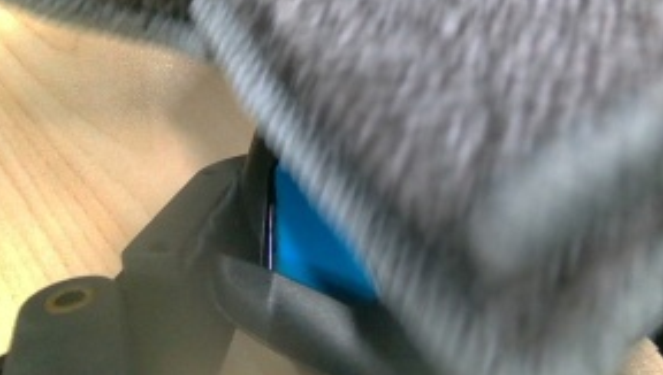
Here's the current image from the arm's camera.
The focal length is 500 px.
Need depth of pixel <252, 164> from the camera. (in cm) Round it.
Around 8 cm.
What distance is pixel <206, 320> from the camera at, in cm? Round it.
It's roughly 7 cm from the lens.
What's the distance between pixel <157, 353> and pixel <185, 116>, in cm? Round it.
About 7 cm, straight-line.
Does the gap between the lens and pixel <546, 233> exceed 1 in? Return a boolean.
True
